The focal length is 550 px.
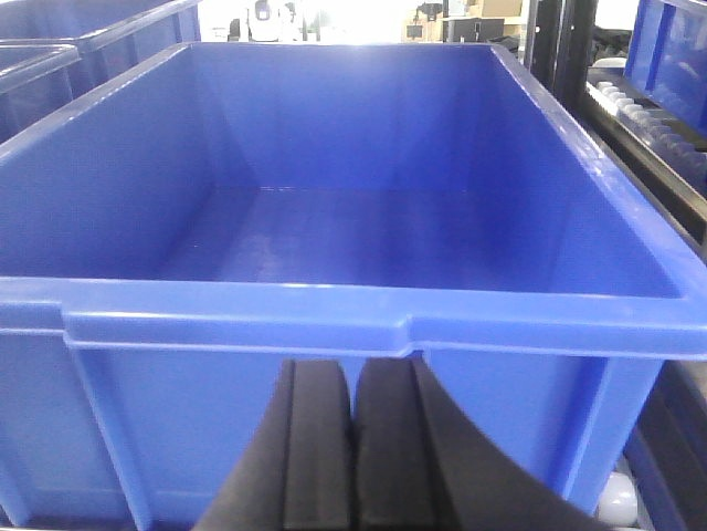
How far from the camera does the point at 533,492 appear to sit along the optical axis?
0.07 m

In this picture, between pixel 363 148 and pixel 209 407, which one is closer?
pixel 209 407

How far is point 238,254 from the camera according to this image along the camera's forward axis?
0.54 meters

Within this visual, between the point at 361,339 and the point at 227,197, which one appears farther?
the point at 227,197

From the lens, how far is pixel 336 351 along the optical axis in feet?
0.65

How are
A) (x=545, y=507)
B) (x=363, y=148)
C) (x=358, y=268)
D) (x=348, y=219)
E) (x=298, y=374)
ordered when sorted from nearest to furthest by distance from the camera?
1. (x=545, y=507)
2. (x=298, y=374)
3. (x=358, y=268)
4. (x=348, y=219)
5. (x=363, y=148)

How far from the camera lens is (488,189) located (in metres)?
0.55

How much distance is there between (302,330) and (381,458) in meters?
0.12

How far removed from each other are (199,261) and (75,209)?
160 mm

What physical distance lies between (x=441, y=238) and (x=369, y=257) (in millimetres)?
81

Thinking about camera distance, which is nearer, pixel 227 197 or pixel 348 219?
pixel 348 219

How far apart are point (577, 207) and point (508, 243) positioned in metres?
0.15

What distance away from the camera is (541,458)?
0.25 meters

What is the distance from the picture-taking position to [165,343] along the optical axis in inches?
7.97

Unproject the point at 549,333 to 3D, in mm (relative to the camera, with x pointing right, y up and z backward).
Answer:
(70, -30, -195)

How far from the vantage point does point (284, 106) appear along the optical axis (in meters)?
0.62

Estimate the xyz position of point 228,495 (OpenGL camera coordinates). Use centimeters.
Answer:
(-1.7, -3.3, -7.3)

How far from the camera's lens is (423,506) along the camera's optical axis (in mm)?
71

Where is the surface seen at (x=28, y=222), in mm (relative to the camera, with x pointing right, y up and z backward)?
(-191, 15, -326)

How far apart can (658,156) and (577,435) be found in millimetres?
597

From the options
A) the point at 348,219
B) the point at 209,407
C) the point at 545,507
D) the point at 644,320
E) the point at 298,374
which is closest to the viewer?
the point at 545,507

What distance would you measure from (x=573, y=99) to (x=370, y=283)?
60.6 cm

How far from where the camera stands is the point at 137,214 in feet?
1.52
